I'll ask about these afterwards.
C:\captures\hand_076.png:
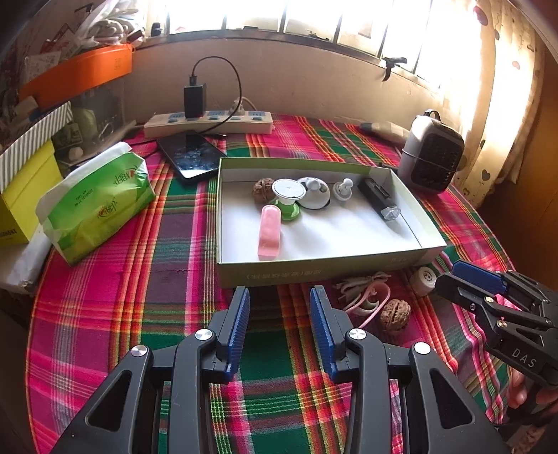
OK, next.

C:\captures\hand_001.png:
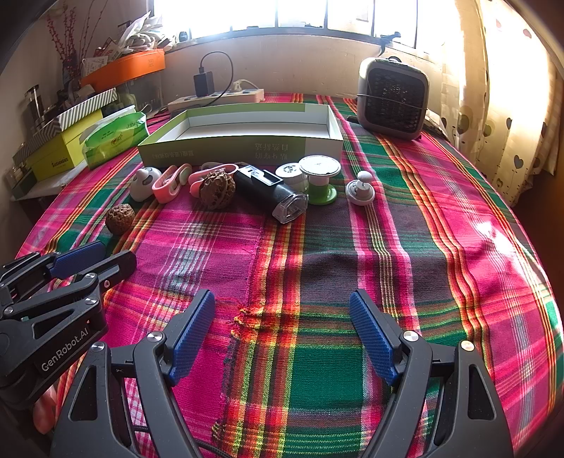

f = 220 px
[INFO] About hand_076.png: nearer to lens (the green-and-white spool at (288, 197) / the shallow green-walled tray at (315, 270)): The shallow green-walled tray
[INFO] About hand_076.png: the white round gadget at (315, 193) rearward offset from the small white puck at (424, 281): 7cm
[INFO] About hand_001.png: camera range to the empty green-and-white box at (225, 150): 21cm
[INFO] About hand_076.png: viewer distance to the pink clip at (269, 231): 19cm
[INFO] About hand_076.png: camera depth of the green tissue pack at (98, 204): 17cm
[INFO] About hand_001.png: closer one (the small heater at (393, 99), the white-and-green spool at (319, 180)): The white-and-green spool
